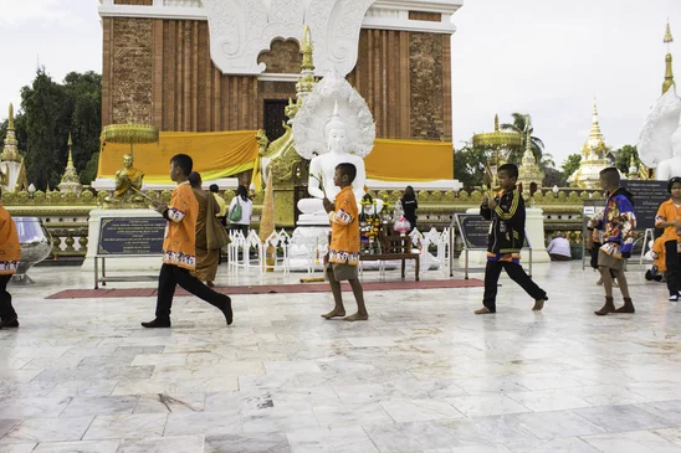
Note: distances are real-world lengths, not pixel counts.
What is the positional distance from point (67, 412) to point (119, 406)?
0.24m

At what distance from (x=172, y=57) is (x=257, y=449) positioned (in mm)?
20269

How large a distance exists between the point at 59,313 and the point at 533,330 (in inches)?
171

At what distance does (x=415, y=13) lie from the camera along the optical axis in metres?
23.1

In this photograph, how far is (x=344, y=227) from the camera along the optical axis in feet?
19.3

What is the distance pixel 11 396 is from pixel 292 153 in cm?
987

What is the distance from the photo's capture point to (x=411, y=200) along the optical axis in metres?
12.3

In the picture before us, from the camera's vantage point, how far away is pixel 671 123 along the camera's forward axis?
1298cm

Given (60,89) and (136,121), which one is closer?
(136,121)

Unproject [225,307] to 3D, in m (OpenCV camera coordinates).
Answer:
(-0.95, 0.66, 5.63)

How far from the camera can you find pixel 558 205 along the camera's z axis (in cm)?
1611

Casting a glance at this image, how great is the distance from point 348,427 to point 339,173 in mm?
3170

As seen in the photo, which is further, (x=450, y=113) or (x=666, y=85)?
(x=450, y=113)

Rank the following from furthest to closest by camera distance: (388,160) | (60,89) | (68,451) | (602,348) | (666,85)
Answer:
(60,89) > (388,160) > (666,85) > (602,348) > (68,451)

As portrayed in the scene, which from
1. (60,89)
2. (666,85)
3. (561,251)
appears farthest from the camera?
(60,89)

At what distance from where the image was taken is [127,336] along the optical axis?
5198 millimetres

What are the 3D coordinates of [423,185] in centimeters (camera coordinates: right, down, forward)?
(259, -129, 2152)

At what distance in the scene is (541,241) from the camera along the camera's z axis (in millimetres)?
13113

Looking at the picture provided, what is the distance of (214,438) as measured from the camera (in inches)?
112

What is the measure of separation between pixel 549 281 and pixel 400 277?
2.10 m

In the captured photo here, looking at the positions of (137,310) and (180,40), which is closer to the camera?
(137,310)

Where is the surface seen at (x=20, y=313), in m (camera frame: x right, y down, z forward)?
(-3.08, 0.84, 6.57)

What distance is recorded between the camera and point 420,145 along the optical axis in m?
22.6
